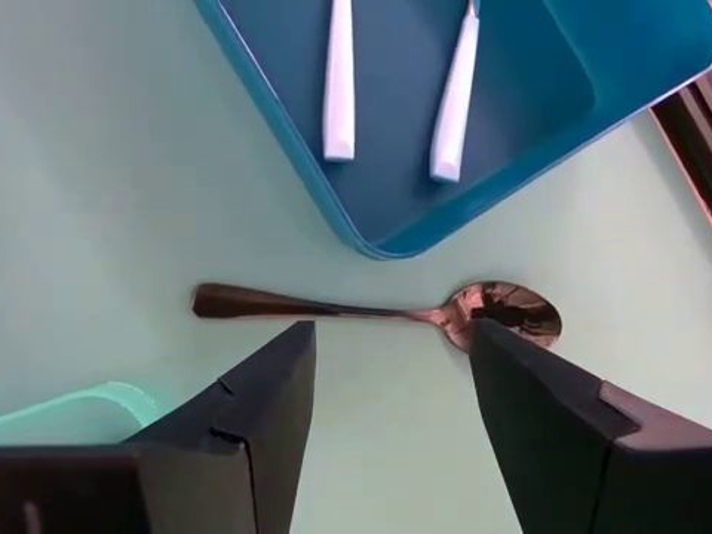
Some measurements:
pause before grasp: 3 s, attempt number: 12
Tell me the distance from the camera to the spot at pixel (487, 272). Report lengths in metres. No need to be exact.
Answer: The depth of the spot at pixel (487, 272) is 0.24 meters.
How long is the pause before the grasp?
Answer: 3 seconds
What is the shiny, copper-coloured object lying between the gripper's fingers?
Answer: It is a metal spoon.
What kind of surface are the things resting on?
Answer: They are on a smooth, plain, pale greenish surface.
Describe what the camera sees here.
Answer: Two dark gripper fingers reach in from the bottom over a shiny reddish-brown spoon. Above it is a blue container holding two items with pale handles, and part of a mint-green object shows at the lower left.
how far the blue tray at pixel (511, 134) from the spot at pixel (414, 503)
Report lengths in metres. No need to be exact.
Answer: The distance of the blue tray at pixel (511, 134) from the spot at pixel (414, 503) is about 0.19 meters.
